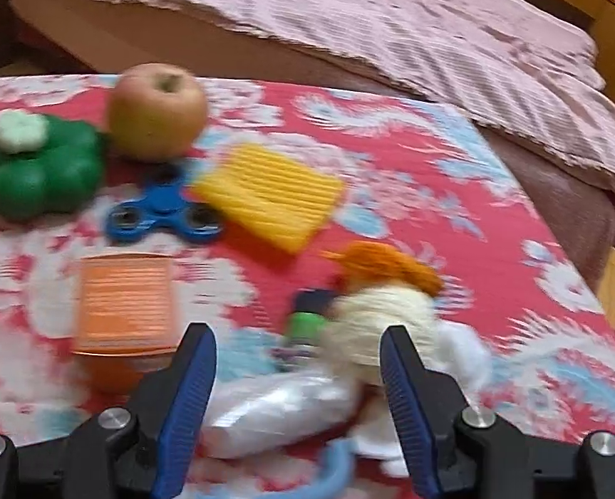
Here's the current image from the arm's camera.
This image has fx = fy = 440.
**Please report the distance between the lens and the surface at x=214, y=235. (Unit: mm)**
255mm

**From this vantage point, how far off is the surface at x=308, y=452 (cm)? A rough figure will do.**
19cm

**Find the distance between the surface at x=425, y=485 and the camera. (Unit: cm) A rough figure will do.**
7cm

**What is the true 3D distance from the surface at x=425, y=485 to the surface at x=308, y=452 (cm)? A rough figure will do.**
13cm

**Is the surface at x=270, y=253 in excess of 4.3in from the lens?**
yes

